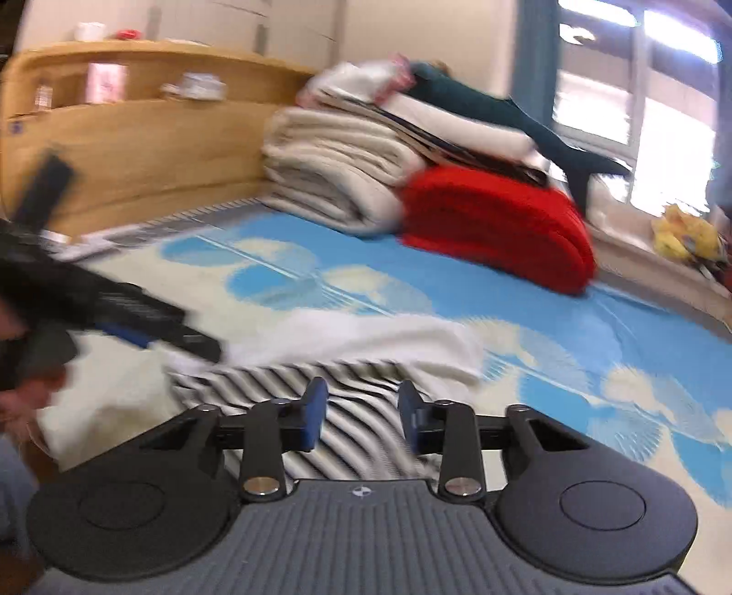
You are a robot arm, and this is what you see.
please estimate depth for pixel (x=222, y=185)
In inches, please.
44.8
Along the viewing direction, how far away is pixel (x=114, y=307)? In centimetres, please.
15.6
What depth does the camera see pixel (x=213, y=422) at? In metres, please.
0.081
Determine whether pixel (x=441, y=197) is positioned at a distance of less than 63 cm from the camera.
No.
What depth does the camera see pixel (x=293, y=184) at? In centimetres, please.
111.1
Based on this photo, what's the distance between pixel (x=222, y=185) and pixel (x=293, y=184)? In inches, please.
11.2
